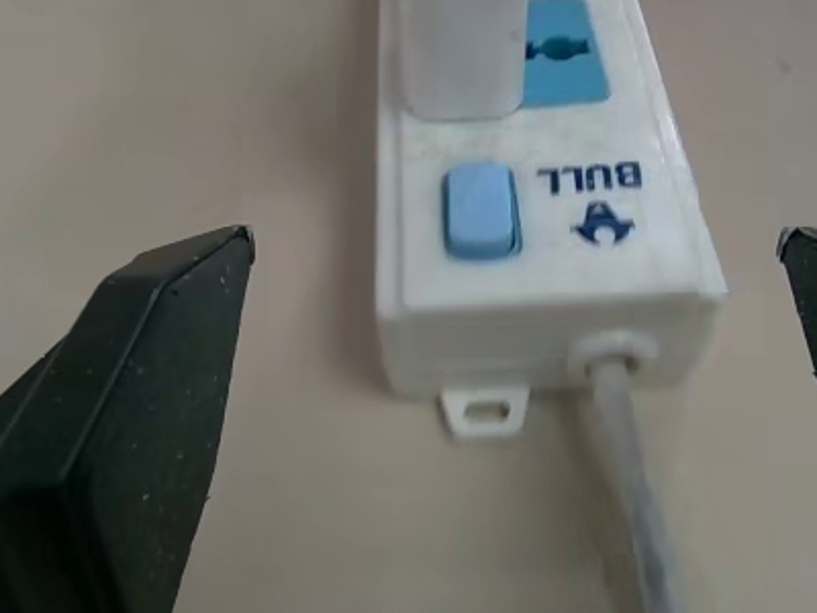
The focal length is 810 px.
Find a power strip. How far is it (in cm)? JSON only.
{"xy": [548, 250], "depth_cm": 13.3}
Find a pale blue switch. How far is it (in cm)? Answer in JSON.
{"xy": [481, 205], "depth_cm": 13.6}
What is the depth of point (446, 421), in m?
0.155
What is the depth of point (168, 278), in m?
0.078
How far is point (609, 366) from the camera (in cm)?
14.2
